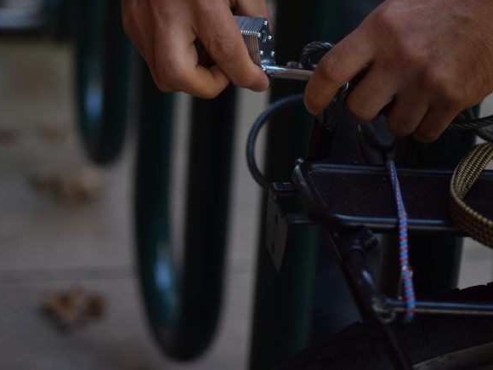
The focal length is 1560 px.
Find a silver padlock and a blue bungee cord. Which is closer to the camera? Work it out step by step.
Silver padlock: pixel (267, 49), depth ≈ 114.7 cm
Blue bungee cord: pixel (403, 247), depth ≈ 95.9 cm
Comparison: 95.9 < 114.7
Closer to the camera: blue bungee cord
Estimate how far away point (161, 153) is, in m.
1.95
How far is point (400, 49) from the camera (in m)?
1.06
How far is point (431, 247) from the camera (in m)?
1.19
